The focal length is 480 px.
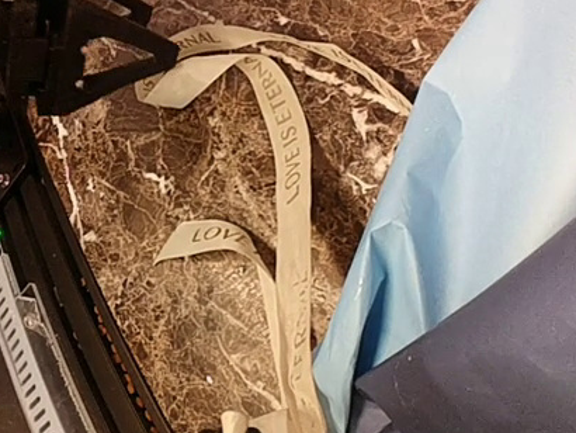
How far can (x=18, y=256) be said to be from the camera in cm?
36.8

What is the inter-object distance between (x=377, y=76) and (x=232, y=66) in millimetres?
103

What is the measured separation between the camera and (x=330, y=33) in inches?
11.15

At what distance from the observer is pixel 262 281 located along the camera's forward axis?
0.262 metres

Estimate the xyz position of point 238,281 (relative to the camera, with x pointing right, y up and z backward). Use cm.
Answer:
(-2.8, -3.7, -27.1)

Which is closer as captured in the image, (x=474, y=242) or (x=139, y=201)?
(x=474, y=242)

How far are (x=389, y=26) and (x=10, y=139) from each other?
35.4cm

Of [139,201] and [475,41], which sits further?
[139,201]

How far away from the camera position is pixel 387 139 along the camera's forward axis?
25.3 centimetres

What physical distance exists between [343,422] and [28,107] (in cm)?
41.3

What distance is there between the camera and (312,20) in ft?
0.953

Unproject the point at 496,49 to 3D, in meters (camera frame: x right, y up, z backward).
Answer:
(0.078, 0.060, -0.160)

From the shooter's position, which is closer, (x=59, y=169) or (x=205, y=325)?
(x=205, y=325)

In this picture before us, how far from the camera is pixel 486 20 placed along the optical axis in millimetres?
167

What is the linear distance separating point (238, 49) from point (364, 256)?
0.672 ft

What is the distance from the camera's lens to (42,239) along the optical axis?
0.358m

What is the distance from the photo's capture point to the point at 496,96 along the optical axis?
0.516 feet
